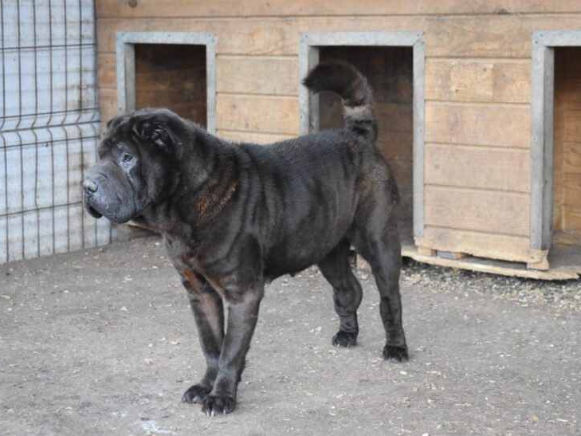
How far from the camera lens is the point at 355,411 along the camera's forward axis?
4.57m

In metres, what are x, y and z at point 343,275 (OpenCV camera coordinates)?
(0.28, 0.31, 5.47)

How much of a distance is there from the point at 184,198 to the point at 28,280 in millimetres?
3237

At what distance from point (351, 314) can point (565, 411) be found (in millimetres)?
1357

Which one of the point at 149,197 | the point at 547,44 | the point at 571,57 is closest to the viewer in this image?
the point at 149,197

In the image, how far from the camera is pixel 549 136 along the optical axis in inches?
252

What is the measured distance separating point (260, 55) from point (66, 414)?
11.9 feet

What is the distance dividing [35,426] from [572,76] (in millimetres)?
4904

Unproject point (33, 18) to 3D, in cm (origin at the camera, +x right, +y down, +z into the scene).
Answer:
(-198, -154, 786)

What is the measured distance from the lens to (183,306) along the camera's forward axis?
6457 millimetres

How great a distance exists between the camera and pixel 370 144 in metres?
5.32

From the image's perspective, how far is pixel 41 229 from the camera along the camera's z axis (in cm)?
801

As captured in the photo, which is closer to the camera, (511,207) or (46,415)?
(46,415)

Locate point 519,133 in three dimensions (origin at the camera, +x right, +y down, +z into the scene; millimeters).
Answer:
(1441, -532, 6440)

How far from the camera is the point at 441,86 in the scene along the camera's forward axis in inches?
264

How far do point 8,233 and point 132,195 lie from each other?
3920mm

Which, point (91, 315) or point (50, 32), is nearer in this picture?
point (91, 315)

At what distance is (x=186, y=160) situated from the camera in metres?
4.29

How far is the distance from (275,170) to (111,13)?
3.99 meters

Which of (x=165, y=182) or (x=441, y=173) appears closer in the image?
(x=165, y=182)

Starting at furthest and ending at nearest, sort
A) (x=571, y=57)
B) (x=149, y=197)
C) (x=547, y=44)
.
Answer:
1. (x=571, y=57)
2. (x=547, y=44)
3. (x=149, y=197)

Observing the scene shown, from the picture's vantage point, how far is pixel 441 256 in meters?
6.93

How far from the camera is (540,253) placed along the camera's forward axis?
6512 mm
